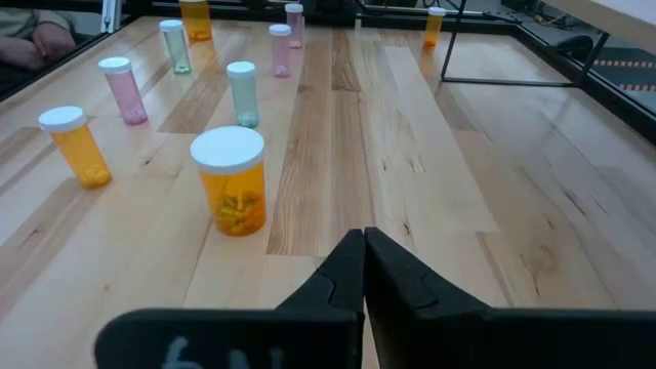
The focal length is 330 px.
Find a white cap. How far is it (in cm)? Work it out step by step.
Position in the image: (229, 148)
Opposite edges: (191, 150), (263, 150)
Apparent span = 263 - 191 = 72 px
True span ≈ 4.4 cm
Depth = focal length * true span / apparent span = 330 * 4.4 / 72 = 20.2 cm
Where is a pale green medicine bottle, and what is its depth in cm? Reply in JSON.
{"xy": [171, 30], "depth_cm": 40.2}
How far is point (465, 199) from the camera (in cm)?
28.3
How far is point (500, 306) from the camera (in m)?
0.21
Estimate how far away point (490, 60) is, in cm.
54.5
